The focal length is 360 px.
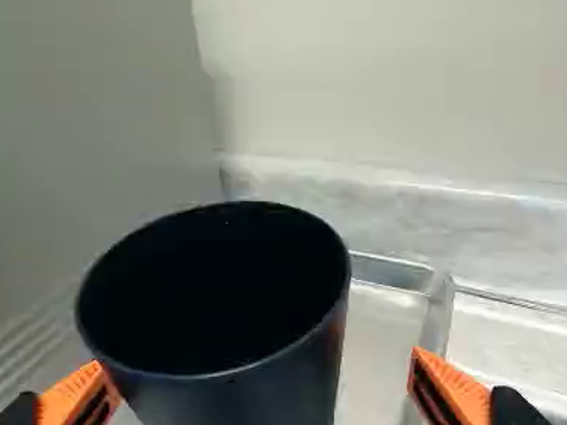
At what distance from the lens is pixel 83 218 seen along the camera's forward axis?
24.1 cm

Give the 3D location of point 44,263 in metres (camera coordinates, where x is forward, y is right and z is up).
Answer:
(0.219, -0.152, -0.032)

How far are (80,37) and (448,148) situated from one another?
29.9 cm

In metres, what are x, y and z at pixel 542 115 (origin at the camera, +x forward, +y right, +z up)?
(0.312, 0.203, 0.074)

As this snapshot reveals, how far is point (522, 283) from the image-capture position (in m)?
0.337

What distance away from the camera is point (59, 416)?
0.113 m

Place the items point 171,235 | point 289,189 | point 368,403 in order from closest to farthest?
point 171,235 → point 368,403 → point 289,189

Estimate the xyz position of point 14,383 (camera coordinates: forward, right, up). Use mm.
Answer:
(199, -167, -105)

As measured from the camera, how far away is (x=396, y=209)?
36.2 cm

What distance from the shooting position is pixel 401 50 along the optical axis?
33.4 centimetres

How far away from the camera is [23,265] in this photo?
206 mm

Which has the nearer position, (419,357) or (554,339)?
(419,357)

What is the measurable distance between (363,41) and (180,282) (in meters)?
0.280

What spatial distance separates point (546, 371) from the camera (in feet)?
0.873

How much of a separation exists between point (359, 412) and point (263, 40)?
339 millimetres

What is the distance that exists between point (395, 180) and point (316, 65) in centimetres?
13.0

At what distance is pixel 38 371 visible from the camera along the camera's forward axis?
215mm

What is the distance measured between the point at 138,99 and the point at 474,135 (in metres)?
0.277

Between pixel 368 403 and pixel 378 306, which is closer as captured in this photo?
pixel 368 403

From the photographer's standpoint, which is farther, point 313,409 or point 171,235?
point 171,235

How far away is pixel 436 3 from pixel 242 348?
0.296m

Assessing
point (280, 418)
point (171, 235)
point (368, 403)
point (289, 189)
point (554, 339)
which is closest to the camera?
point (280, 418)

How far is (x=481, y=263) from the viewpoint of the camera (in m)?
0.346
